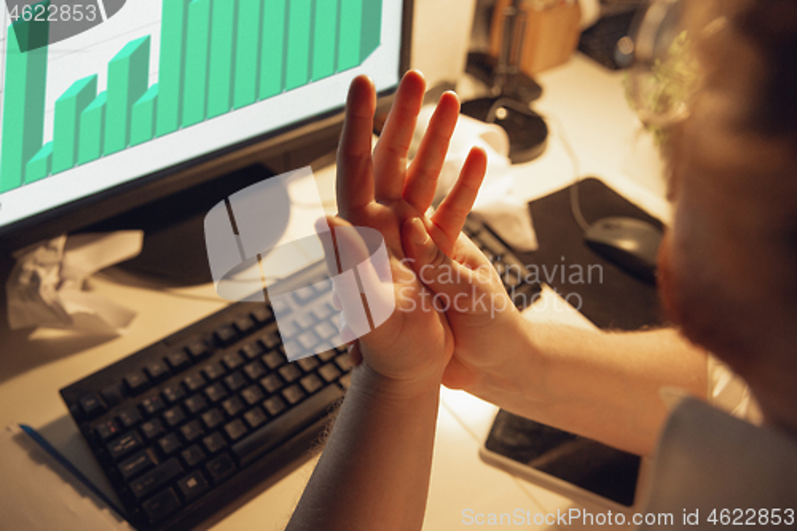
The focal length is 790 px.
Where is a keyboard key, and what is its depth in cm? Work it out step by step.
Location: (284, 426)
Edge pixels: (236, 456), (340, 389)
Size in the image = √((340 - 236)² + (456 - 389)²) = 124 px
Physical size ≈ 8.9 cm
Depth = focal length · physical size / size in the image = 790 · 8.9 / 124 = 56.7 cm
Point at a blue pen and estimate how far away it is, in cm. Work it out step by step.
Location: (69, 466)
Edge pixels: (19, 424), (123, 515)
Size in the image = √((123 - 19)² + (515 - 424)²) = 138 px
Physical size ≈ 9.9 cm
Depth = focal length · physical size / size in the image = 790 · 9.9 / 138 = 56.7 cm
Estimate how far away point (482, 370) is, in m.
0.608
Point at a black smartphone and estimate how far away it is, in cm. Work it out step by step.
Location: (563, 461)
Edge pixels: (488, 436), (636, 488)
Size in the image = √((636 - 488)² + (488 - 436)²) = 157 px
Physical size ≈ 11.7 cm
Depth = focal length · physical size / size in the image = 790 · 11.7 / 157 = 58.9 cm
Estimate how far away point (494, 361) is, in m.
0.598
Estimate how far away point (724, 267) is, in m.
0.364
